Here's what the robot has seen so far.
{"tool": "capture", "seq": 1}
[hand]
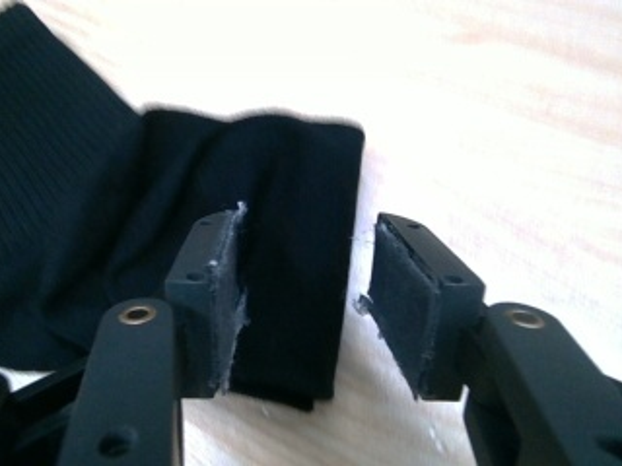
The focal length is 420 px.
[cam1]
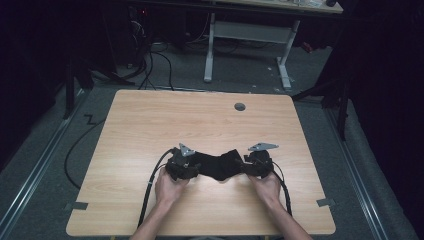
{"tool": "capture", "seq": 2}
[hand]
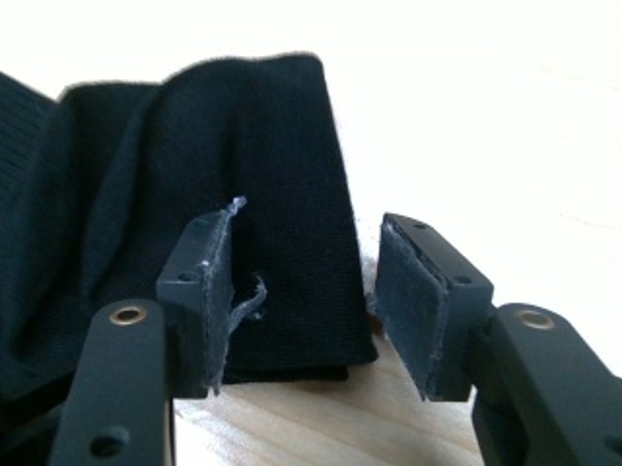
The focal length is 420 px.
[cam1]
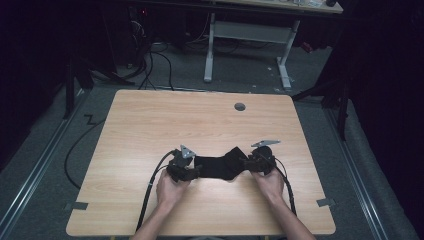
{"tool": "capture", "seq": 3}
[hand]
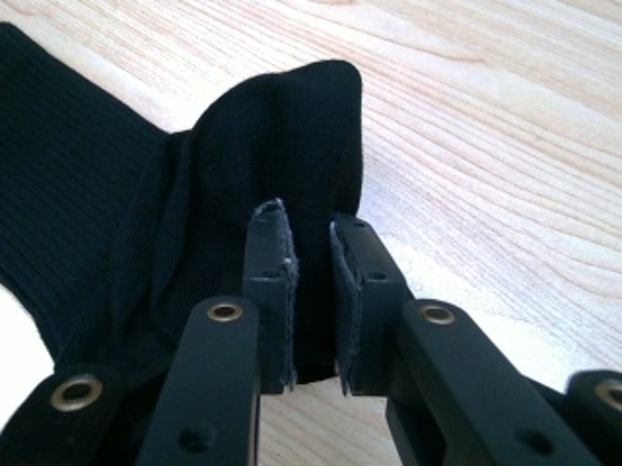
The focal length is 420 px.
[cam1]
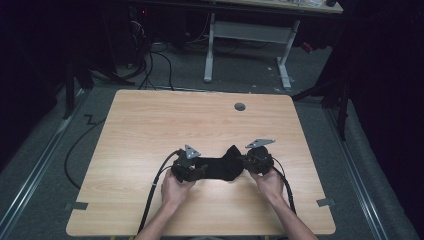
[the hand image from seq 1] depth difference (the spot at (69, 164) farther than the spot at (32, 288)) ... 32 millimetres
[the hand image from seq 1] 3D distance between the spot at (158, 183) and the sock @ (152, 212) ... 14 millimetres
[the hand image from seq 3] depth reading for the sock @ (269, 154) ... 109 millimetres
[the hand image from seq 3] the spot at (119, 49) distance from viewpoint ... 180 millimetres
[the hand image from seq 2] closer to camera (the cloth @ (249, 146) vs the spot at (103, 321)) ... the spot at (103, 321)
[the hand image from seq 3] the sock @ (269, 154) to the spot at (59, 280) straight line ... 79 millimetres
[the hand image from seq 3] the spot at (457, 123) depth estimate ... 177 millimetres
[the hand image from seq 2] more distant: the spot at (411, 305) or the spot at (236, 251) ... the spot at (236, 251)
